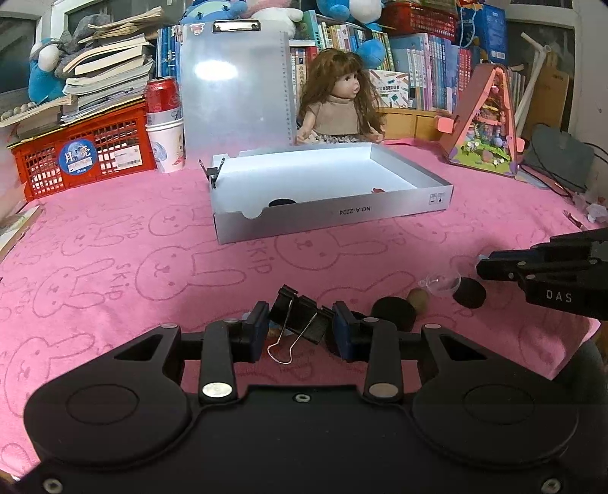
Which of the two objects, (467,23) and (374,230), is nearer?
(374,230)

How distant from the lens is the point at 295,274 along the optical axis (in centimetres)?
23.9

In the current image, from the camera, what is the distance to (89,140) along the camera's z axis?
43.7 cm

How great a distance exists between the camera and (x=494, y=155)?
0.498 metres

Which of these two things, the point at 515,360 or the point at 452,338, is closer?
the point at 452,338

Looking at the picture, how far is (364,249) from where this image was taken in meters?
0.268

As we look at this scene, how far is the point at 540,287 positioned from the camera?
13.3 centimetres

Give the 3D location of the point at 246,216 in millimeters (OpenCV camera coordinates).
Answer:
(-53, -21, 265)

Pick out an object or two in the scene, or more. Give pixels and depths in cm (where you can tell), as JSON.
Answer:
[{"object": "black disc", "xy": [282, 201]}, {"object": "pink cloth", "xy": [114, 266], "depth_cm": 24.1}, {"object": "open shallow white box", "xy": [334, 217], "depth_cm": 29.5}, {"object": "red crate", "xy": [87, 160], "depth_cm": 45.6}, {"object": "doll", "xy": [342, 106], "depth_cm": 52.0}, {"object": "toy house", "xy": [488, 125], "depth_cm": 47.6}]

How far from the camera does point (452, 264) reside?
248 millimetres

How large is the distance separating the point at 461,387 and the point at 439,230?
0.280m

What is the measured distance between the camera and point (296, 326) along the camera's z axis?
144mm

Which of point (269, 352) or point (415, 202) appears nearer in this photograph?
point (269, 352)

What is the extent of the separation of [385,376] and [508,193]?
1.696 feet

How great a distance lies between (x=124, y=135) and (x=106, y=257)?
344mm

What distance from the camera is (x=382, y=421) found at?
49 millimetres

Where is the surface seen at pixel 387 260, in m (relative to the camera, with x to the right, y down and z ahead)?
(0.079, 0.020, 0.255)

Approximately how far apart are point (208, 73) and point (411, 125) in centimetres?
49.7
